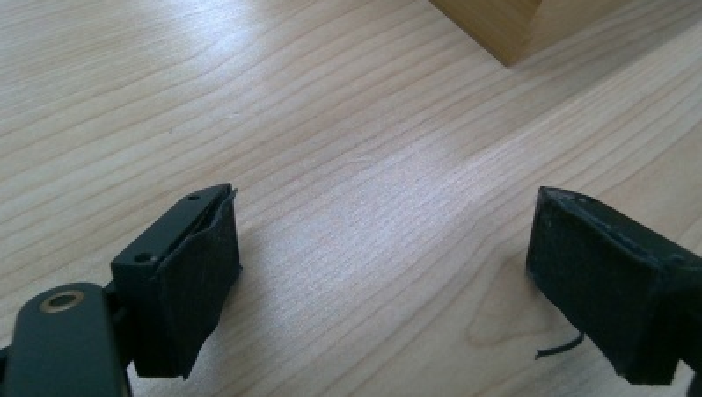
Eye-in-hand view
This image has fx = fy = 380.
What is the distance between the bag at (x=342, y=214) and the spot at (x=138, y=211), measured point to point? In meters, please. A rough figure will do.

I can't find the bag in this picture.

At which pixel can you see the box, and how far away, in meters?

(x=518, y=21), 0.13 m

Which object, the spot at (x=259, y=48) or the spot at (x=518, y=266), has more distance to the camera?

the spot at (x=259, y=48)

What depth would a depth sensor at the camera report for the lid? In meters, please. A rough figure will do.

I'd need a view that shows the lid, and this one doesn't.

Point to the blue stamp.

There isn't a blue stamp in this view.

